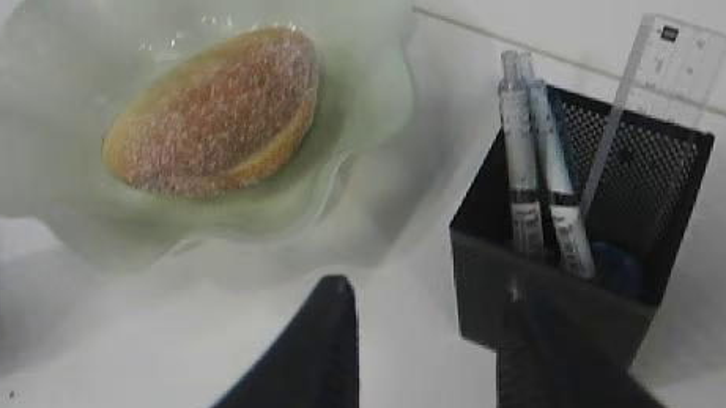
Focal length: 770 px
From the hand's current position, the grey pen @ (514, 101) is to the right.
Along the tool axis, the grey pen @ (514, 101) sits beyond the tool tip by 15.4 cm.
